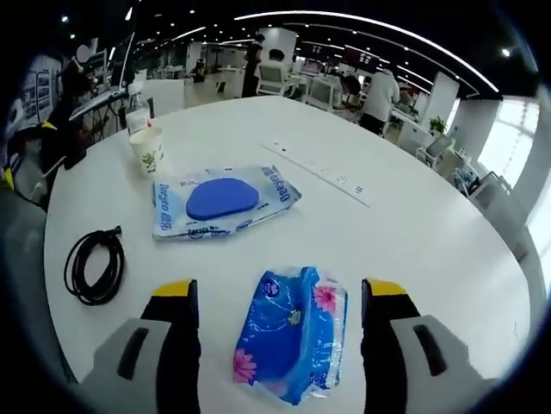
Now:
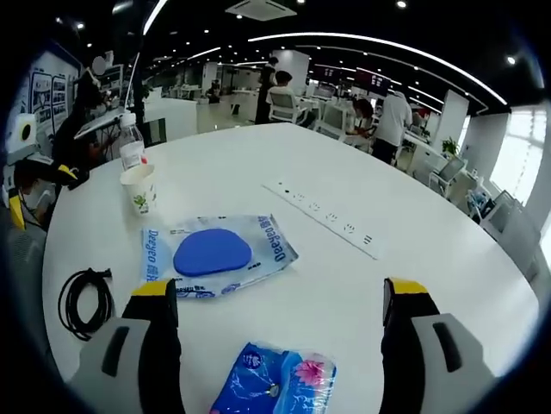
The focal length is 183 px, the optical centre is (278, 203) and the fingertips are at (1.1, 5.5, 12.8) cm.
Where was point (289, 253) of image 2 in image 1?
[293, 194]
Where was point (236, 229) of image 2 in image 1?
[242, 178]
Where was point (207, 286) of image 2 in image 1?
[221, 226]
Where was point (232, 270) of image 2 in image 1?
[242, 211]
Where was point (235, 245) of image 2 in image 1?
[243, 190]
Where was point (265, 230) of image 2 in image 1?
[269, 177]
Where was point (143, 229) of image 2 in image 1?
[154, 183]
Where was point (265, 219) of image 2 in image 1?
[268, 169]
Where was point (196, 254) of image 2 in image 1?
[208, 200]
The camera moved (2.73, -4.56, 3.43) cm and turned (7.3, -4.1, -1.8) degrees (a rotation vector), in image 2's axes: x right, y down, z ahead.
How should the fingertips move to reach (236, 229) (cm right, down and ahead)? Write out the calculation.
Match in image 1: (242, 178)
Lens distortion: too large to triangulate
Estimated depth ≈ 27.2 cm
Right of the camera ≈ -6.5 cm
Down from the camera ≈ 4.1 cm
Offset = (right, down, depth) - fingertips = (-6.5, 4.1, 27.2) - (1.1, 5.5, 12.8) = (-7.6, -1.4, 14.4) cm
Would the fingertips close on that exact spot? no
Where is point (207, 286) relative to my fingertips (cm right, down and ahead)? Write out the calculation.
Match in image 1: (221, 226)
Lens distortion: too large to triangulate
Estimated depth ≈ 19.3 cm
Right of the camera ≈ -8.7 cm
Down from the camera ≈ 10.2 cm
Offset = (right, down, depth) - fingertips = (-8.7, 10.2, 19.3) - (1.1, 5.5, 12.8) = (-9.8, 4.7, 6.5) cm
Would the fingertips close on that exact spot? no
